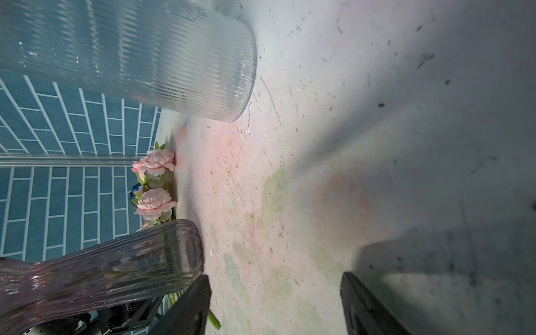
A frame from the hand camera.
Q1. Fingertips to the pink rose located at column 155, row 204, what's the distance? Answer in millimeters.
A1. 388 millimeters

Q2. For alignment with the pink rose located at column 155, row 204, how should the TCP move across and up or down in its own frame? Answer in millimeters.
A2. left by 245 millimeters and down by 145 millimeters

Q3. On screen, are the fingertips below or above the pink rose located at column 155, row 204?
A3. below

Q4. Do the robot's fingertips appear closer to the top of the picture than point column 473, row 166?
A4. no

